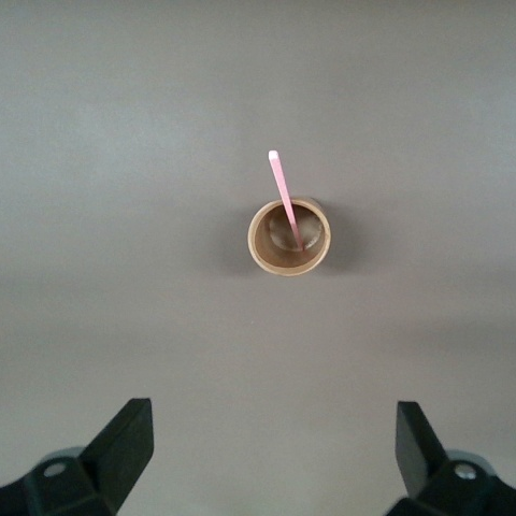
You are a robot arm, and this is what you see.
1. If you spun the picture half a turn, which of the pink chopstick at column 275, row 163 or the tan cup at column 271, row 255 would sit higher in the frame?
The tan cup.
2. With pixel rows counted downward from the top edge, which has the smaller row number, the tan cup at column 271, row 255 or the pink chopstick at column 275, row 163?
The pink chopstick.
